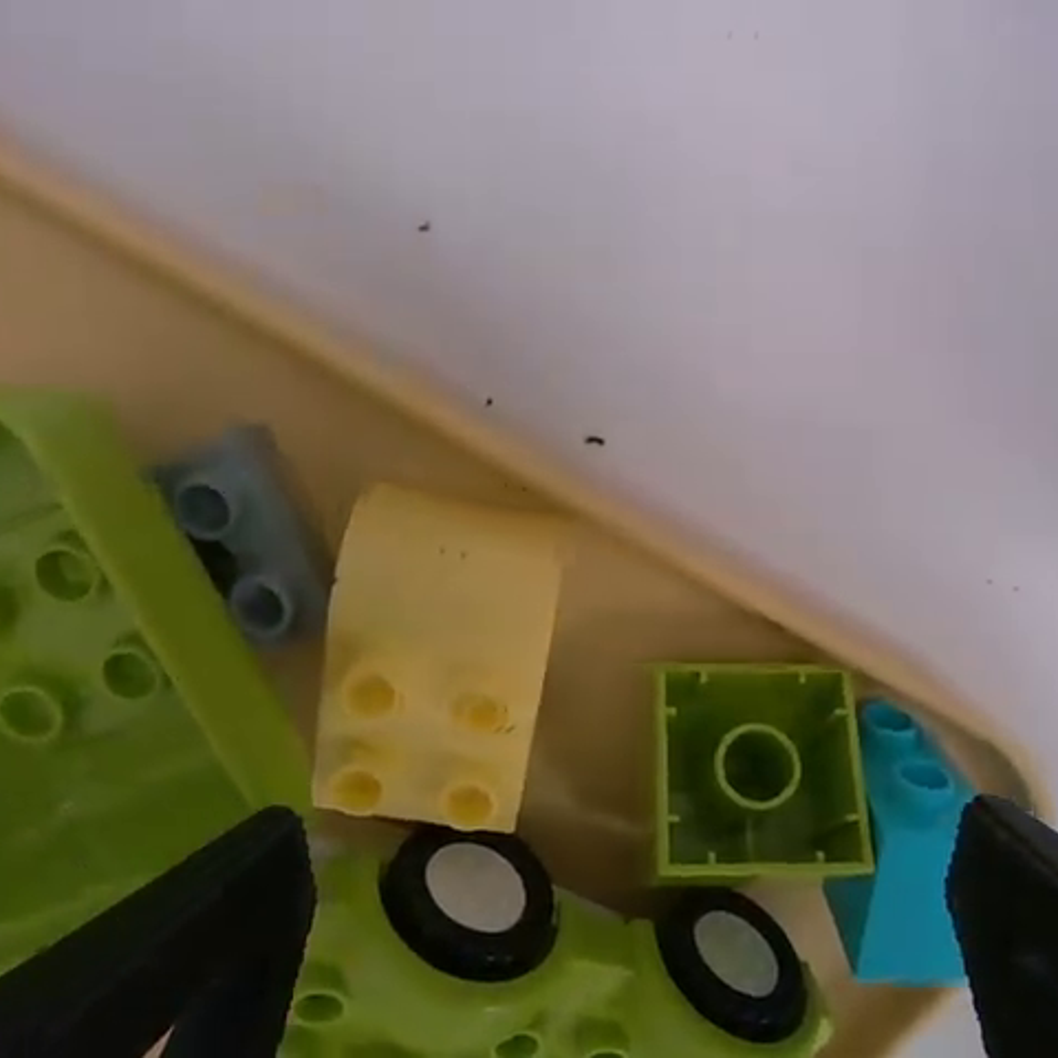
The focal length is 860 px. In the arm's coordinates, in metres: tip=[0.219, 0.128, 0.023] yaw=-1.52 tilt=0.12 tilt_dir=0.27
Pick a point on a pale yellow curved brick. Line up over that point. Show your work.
Pale yellow curved brick: pixel (439, 653)
Spot straight below the gripper: (641, 636)
Gap right in the picture ~ -0.028 m
Gap up in the picture ~ 0.007 m
Picture right, in the arm's axes = (cos(yaw), sin(yaw)) = (cos(-1.52), sin(-1.52)) = (0.051, -0.999)
Picture up, in the arm's axes = (-sin(yaw), cos(yaw)) = (0.999, 0.051)
Move = gap right * picture right + gap up * picture up = -0.028 * (0.051, -0.999) + 0.007 * (0.999, 0.051) = (0.006, 0.028) m
Goal = tip + move = (0.219, 0.128) + (0.006, 0.028) = (0.225, 0.156) m
Distance to move = sqrt(0.006**2 + 0.028**2) = 0.029 m
Already lined up (within 0.02 m)? 0.029 >= 0.02, so no
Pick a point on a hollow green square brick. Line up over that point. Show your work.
Hollow green square brick: pixel (759, 774)
Spot straight below the gripper: (641, 636)
Gap right in the picture ~ 0.019 m
Gap up in the picture ~ -0.018 m
Picture right, in the arm's axes = (cos(yaw), sin(yaw)) = (cos(-1.52), sin(-1.52)) = (0.051, -0.999)
Picture up, in the arm's axes = (-sin(yaw), cos(yaw)) = (0.999, 0.051)
Move = gap right * picture right + gap up * picture up = 0.019 * (0.051, -0.999) + (-0.018) * (0.999, 0.051) = (-0.017, -0.020) m
Goal = tip + move = (0.219, 0.128) + (-0.017, -0.020) = (0.202, 0.108) m
Distance to move = sqrt((-0.017)**2 + (-0.020)**2) = 0.026 m
Already lined up (within 0.02 m)? 0.026 >= 0.02, so no
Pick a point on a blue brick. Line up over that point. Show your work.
Blue brick: pixel (915, 849)
Spot straight below the gripper: (641, 636)
Gap right in the picture ~ 0.041 m
Gap up in the picture ~ -0.021 m
Picture right, in the arm's axes = (cos(yaw), sin(yaw)) = (cos(-1.52), sin(-1.52)) = (0.051, -0.999)
Picture up, in the arm's axes = (-sin(yaw), cos(yaw)) = (0.999, 0.051)
Move = gap right * picture right + gap up * picture up = 0.041 * (0.051, -0.999) + (-0.021) * (0.999, 0.051) = (-0.019, -0.042) m
Goal = tip + move = (0.219, 0.128) + (-0.019, -0.042) = (0.200, 0.086) m
Distance to move = sqrt((-0.019)**2 + (-0.042)**2) = 0.046 m
Already lined up (within 0.02 m)? 0.046 >= 0.02, so no
